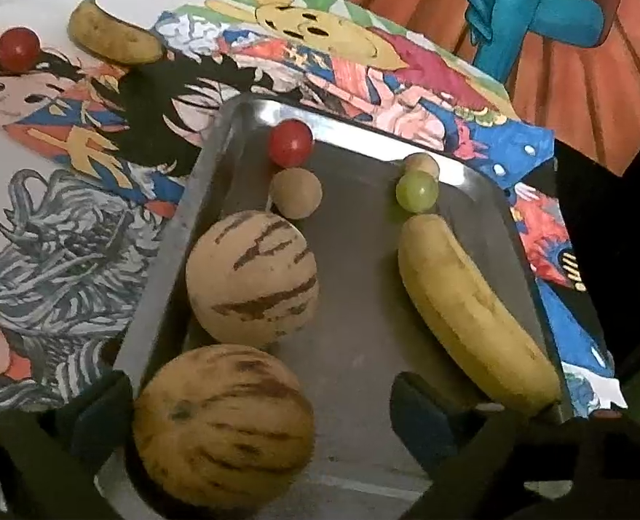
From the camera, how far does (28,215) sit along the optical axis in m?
0.211

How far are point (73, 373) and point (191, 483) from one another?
65 millimetres

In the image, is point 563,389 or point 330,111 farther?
point 330,111

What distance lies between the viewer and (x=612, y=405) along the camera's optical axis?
26.9 cm

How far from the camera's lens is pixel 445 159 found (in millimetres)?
380

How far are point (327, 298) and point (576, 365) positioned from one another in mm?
157

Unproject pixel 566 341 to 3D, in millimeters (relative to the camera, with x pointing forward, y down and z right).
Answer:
(299, 49, 149)

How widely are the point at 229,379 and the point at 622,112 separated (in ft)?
3.062

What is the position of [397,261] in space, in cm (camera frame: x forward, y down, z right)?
(29.5, 0.1, 4.2)

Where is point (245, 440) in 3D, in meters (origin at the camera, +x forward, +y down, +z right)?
(0.137, 0.048, -0.019)

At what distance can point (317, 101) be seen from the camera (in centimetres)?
41.0

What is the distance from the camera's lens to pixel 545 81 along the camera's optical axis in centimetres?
83.3

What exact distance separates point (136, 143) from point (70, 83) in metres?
0.079

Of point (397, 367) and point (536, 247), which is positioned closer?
point (397, 367)

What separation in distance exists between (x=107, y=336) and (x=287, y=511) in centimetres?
9.2

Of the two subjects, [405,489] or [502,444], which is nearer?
[502,444]

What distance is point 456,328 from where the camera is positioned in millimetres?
242

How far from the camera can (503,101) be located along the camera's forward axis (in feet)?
1.982

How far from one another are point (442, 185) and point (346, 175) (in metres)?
0.079

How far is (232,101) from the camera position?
33.9 cm

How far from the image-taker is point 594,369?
0.290 m

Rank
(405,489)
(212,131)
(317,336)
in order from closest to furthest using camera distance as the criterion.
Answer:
(405,489)
(317,336)
(212,131)

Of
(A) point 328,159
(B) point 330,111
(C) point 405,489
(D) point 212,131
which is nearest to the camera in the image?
(C) point 405,489
